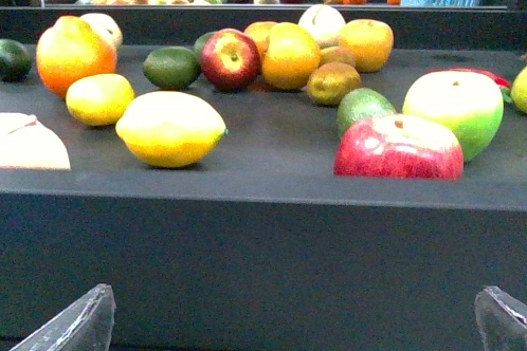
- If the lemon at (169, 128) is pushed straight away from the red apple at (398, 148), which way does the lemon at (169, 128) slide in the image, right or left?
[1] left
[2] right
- 1
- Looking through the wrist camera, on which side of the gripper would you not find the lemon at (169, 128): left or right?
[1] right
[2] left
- 1
